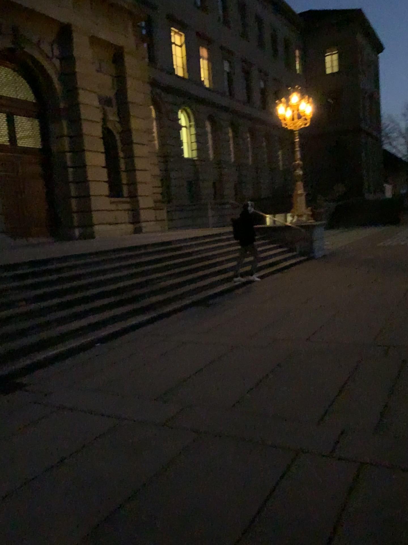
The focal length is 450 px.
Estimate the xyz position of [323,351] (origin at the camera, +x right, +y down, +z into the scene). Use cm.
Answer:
(131, 92, 495)

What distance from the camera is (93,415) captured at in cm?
383

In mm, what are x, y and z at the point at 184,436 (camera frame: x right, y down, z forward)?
(-133, 1237, 3307)

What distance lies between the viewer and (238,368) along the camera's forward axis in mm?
4676

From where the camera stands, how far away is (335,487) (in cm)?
255

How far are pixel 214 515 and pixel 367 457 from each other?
1.05 m

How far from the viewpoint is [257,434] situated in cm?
324

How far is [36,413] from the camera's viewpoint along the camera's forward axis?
3988 mm

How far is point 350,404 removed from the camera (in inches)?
142

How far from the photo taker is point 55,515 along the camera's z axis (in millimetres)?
2523

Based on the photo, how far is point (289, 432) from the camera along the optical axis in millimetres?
3232

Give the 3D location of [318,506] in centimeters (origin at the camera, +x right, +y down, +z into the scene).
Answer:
(61, 127, 240)

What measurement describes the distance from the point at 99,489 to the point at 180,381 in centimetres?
178

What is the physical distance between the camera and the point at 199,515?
7.91 ft
